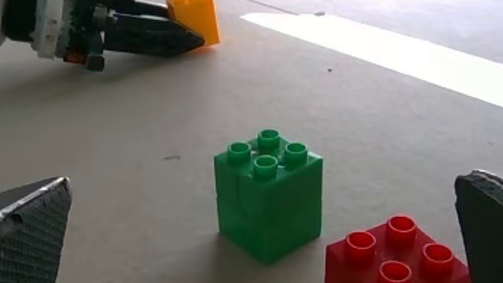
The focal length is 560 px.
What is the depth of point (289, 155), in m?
0.216
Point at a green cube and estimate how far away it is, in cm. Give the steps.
Pixel: (268, 176)
Edges: (217, 196), (320, 196)
Apparent span = 320 - 217 = 103 px
Physical span ~ 4.1 cm
Distance from the camera = focal length * physical span / apparent span = 560 * 4.1 / 103 = 22.3 cm
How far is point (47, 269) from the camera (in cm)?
9.0
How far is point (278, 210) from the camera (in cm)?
21.4
